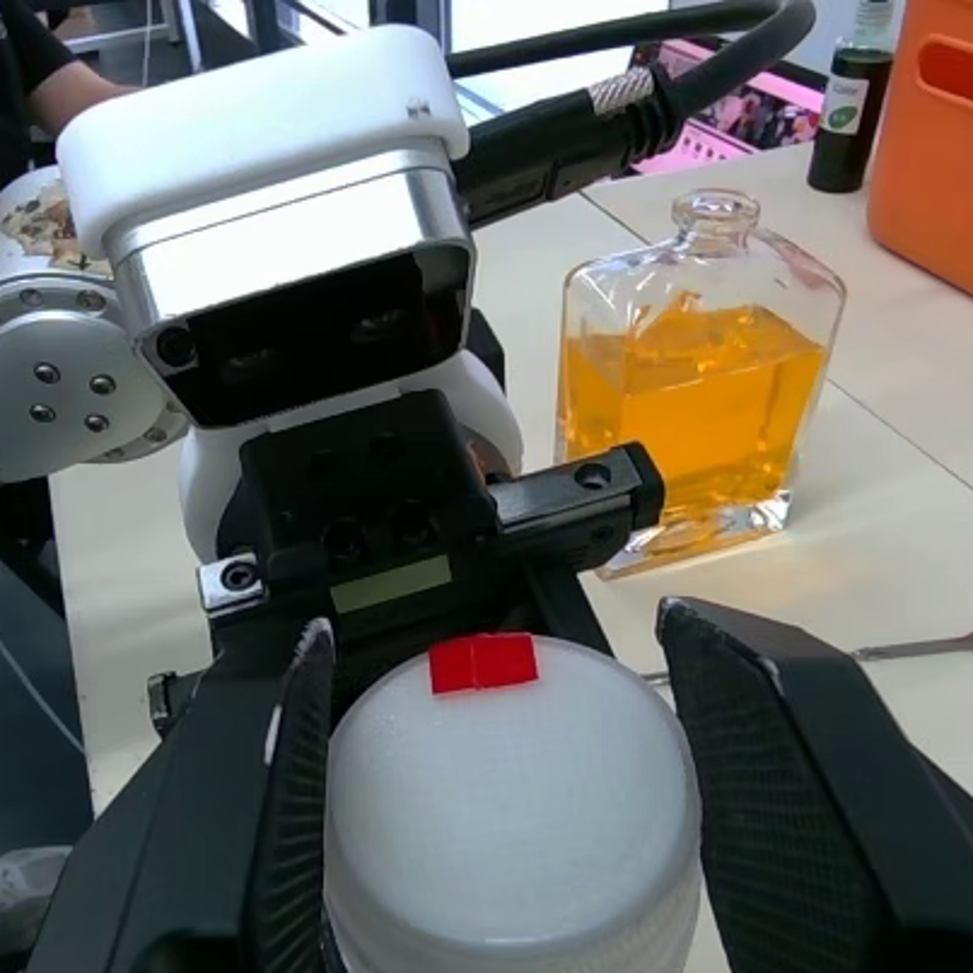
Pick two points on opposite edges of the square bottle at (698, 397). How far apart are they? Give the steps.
True size ~ 14.3 cm
Edge pixels: (692, 557), (707, 190)
Size in the image = sqrt((707 - 692)**2 + (557 - 190)**2) = 367 px
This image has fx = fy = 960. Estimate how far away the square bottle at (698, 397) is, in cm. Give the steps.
Distance = focal length * true size / size in the image = 960 * 14.3 / 367 = 37.4 cm
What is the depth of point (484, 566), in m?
0.139
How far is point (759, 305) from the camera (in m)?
0.342
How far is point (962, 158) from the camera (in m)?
0.504
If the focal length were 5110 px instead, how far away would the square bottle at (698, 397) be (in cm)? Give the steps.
Distance = focal length * true size / size in the image = 5110 * 14.3 / 367 = 199.1 cm
